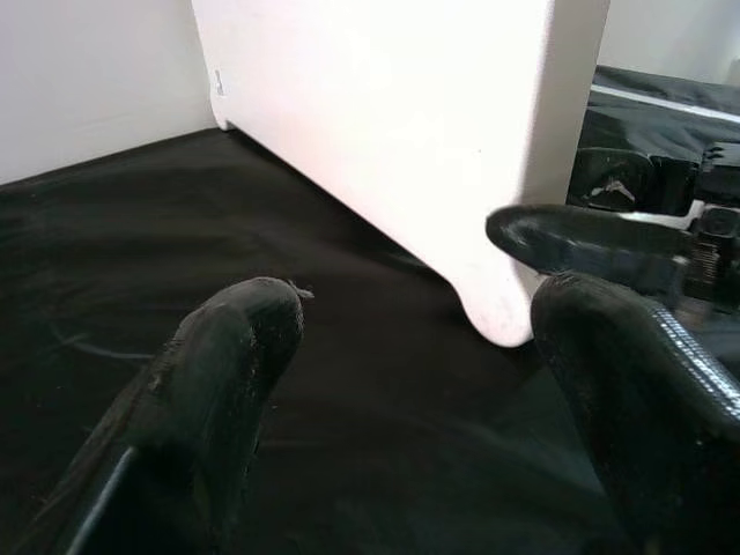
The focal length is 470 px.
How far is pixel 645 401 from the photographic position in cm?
6.6

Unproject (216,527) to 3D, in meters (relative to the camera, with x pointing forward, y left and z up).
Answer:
(0.067, 0.022, -0.036)

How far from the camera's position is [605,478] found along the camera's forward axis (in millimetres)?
77

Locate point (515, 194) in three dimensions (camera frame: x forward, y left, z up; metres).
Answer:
(0.208, -0.063, 0.036)

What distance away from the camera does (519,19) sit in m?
0.182

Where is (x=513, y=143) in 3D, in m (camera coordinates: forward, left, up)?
(0.203, -0.061, 0.058)

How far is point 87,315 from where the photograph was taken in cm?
29.7

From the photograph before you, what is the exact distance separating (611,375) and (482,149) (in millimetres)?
163

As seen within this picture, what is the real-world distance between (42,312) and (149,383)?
297 millimetres

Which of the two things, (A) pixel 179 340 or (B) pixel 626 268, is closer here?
(A) pixel 179 340

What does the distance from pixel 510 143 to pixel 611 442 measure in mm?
157

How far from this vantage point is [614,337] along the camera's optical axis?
0.240 feet

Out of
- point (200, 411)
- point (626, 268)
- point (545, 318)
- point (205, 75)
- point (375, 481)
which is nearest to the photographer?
point (200, 411)

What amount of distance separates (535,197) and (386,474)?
0.150m

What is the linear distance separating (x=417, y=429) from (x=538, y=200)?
13.1cm

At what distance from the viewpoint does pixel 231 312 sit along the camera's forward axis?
0.078 metres

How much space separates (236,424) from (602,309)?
6.2 cm

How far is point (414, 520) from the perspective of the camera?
21.4 centimetres

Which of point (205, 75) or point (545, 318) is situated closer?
point (545, 318)

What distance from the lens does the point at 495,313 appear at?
0.879 ft

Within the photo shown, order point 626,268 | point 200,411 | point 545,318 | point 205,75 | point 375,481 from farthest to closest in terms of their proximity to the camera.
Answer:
point 205,75 → point 375,481 → point 626,268 → point 545,318 → point 200,411

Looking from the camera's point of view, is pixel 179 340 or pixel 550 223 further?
pixel 550 223

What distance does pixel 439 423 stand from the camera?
0.823 ft
